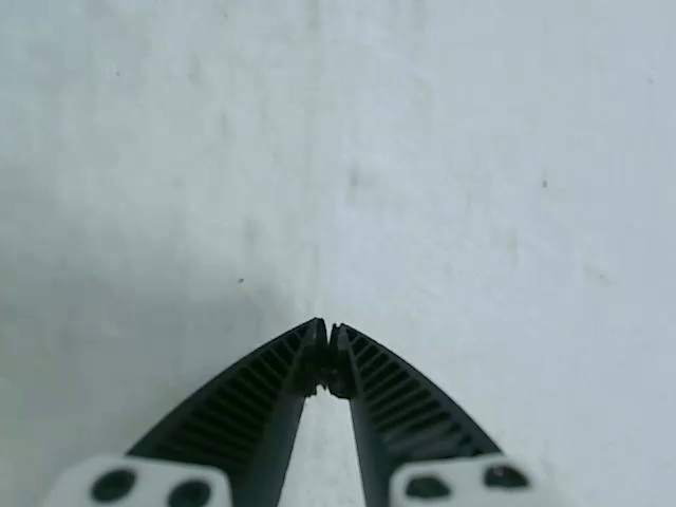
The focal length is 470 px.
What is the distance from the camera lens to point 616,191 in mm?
212

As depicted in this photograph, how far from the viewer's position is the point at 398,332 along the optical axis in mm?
167

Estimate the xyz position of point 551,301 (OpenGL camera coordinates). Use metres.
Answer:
(0.084, -0.020, -0.197)

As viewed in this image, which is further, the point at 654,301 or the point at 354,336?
the point at 654,301

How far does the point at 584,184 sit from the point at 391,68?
0.10m

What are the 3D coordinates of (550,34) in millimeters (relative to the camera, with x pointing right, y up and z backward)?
(85, 93, -202)

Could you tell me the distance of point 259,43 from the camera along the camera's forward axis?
15.0cm

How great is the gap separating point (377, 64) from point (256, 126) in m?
0.05

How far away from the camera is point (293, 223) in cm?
15.3

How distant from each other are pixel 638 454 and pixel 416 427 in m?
0.18

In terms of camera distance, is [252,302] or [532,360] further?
[532,360]

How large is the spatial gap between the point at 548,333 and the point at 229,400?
0.14m

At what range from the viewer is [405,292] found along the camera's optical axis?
0.17 m

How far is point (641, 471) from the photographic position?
212mm

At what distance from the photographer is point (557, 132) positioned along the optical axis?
0.20 m

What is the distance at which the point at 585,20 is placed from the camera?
0.21 m

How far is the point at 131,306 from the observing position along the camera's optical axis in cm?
13.3

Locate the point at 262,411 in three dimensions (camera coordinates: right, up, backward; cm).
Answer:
(-1.7, -3.1, -9.5)

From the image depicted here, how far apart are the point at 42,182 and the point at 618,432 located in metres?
0.23

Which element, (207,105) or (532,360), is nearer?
(207,105)

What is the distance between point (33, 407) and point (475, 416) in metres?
0.14
